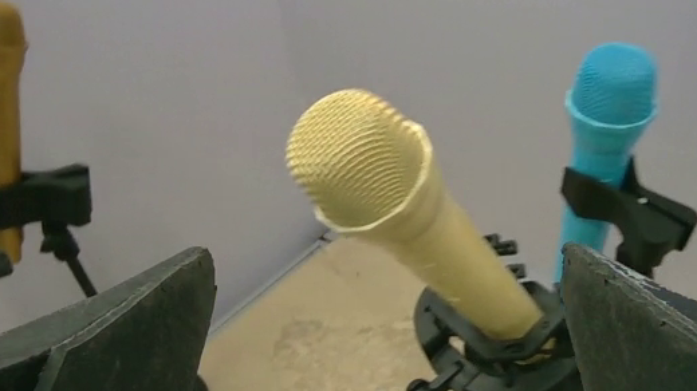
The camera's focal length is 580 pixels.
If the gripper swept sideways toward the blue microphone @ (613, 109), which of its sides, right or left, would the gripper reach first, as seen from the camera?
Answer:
Left
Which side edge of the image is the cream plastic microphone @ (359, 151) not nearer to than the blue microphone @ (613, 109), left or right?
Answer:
Right
